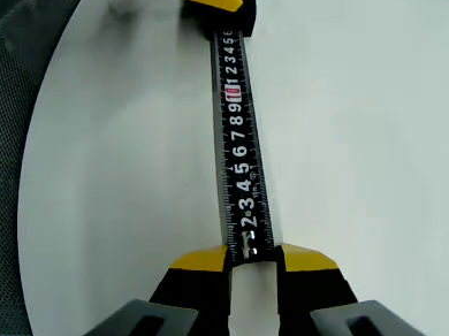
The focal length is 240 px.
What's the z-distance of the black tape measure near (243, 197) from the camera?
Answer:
It's roughly 125mm from the lens.
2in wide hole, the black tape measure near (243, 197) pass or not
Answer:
Yep
